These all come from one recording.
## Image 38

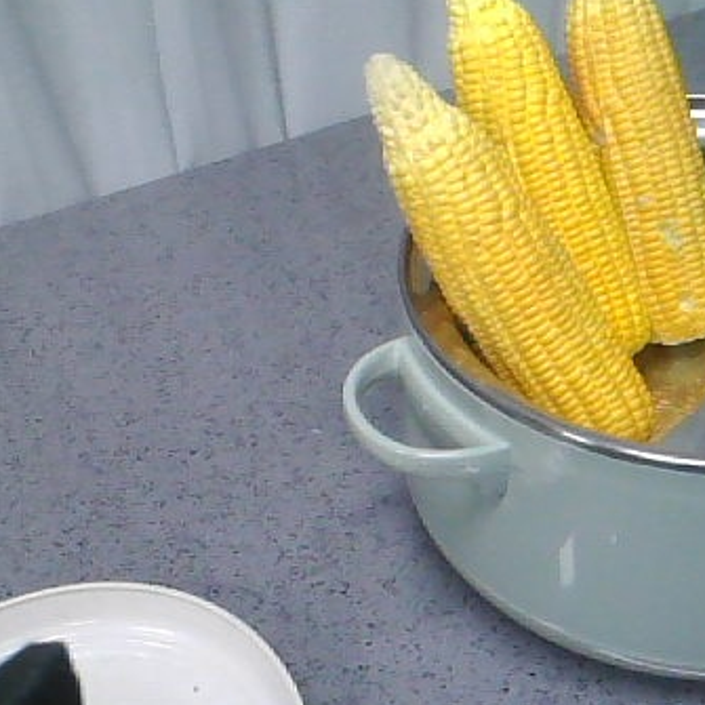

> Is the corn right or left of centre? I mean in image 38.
right
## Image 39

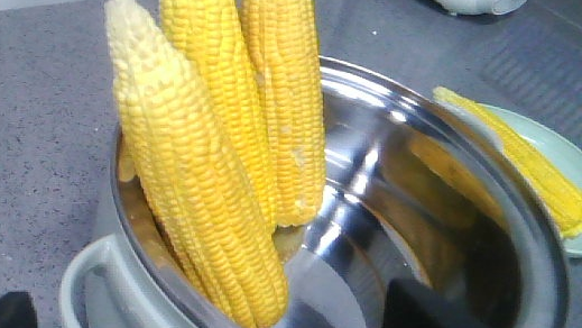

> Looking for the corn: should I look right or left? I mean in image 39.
left
